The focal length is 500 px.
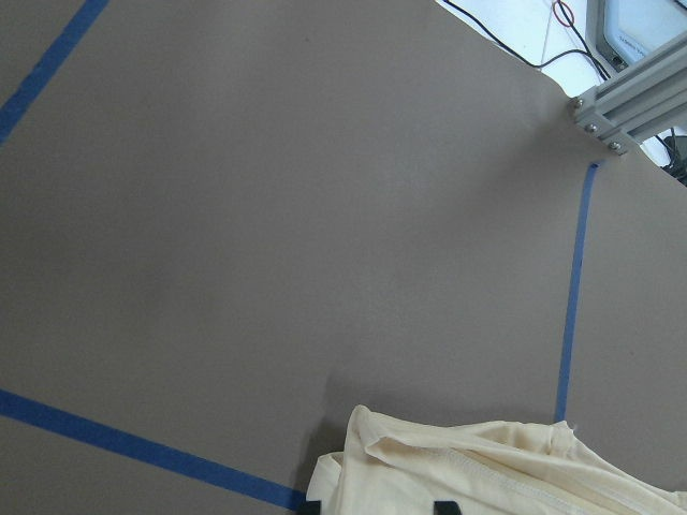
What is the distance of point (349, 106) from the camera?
1.169 ft

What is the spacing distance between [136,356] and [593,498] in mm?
323

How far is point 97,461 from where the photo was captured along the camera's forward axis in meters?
0.23

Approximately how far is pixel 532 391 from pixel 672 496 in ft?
0.51

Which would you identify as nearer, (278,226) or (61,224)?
(61,224)

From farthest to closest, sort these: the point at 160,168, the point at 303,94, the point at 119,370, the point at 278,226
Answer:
the point at 303,94, the point at 278,226, the point at 160,168, the point at 119,370

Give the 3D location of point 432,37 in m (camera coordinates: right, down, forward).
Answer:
(0.073, -0.186, 0.414)

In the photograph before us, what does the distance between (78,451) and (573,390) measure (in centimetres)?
33.2

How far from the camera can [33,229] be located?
24.8cm

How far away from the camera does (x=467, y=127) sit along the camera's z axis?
1.327ft

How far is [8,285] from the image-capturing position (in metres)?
0.24

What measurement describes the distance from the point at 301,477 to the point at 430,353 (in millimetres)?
115

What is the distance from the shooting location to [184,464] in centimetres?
24.9

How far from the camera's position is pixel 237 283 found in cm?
28.6

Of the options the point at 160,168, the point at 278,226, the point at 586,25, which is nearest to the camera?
the point at 160,168

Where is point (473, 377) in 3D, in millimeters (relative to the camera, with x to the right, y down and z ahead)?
(89, 80, 341)

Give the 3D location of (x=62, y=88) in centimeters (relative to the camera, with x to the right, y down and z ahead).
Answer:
(-15.4, -9.4, 27.3)

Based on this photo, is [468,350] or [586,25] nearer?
[468,350]

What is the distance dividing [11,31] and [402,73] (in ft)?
0.84

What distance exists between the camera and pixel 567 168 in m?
0.45

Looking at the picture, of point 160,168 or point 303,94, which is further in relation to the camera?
point 303,94

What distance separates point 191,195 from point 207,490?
15.9cm

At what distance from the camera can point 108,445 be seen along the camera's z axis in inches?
9.33
